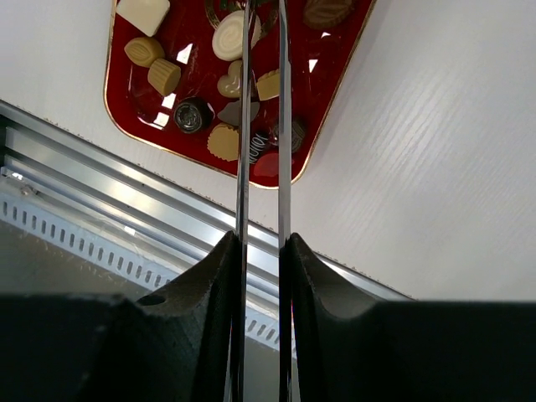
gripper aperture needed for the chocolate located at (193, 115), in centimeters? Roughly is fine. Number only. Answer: 3
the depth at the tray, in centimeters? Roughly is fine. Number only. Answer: 27
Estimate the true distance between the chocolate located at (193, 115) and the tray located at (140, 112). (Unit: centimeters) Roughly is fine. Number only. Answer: 5
